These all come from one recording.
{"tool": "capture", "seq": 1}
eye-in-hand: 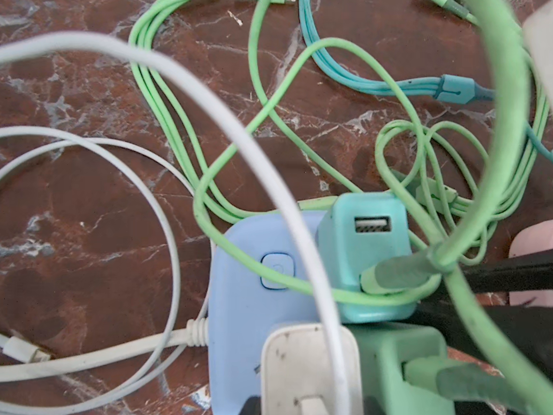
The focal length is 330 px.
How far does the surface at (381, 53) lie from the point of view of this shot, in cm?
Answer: 22 cm
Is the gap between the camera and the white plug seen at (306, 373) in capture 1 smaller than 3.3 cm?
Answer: nope
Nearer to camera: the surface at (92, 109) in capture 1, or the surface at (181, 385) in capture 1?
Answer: the surface at (181, 385) in capture 1
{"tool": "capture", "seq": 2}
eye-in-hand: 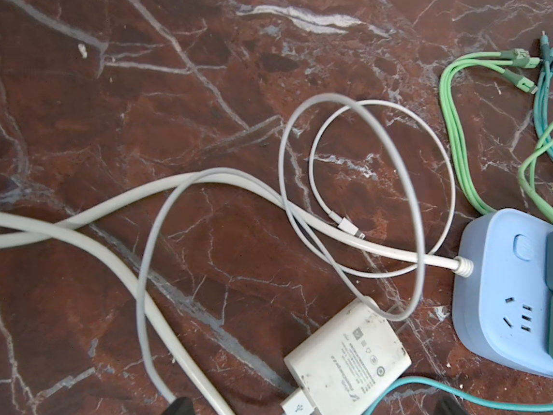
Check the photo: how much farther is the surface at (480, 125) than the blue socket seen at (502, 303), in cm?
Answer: 8 cm
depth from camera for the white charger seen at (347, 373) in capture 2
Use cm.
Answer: 17 cm
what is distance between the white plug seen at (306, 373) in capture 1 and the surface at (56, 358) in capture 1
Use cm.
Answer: 14 cm
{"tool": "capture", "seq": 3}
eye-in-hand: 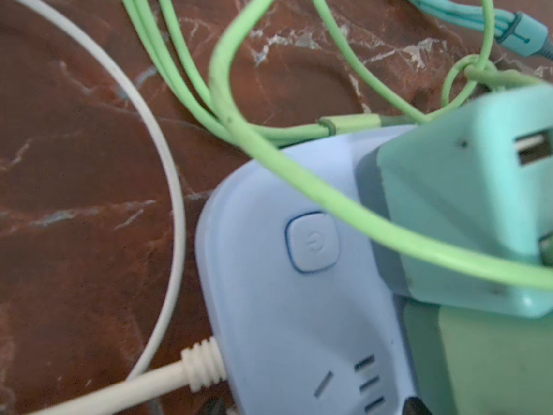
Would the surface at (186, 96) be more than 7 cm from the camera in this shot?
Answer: yep
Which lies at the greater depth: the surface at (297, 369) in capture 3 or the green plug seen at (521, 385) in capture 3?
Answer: the surface at (297, 369) in capture 3
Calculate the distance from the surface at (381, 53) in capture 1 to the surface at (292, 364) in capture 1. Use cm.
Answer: 20 cm
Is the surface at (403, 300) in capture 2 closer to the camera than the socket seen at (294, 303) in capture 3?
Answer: nope
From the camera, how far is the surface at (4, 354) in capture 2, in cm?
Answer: 17 cm
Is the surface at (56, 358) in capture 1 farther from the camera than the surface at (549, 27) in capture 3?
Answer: nope
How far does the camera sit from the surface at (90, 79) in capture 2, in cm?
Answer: 22 cm
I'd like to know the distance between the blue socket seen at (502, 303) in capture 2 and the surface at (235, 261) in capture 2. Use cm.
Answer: 17 cm
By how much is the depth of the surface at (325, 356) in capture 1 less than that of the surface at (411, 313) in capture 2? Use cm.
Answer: 13 cm
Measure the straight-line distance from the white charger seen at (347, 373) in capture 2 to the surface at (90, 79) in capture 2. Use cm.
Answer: 22 cm
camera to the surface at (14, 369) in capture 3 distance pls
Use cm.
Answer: 9 cm
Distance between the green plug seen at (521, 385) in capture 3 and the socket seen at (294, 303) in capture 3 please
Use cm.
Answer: 6 cm
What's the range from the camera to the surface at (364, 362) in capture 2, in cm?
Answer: 17 cm
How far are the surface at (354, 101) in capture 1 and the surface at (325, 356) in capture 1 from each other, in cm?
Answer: 16 cm
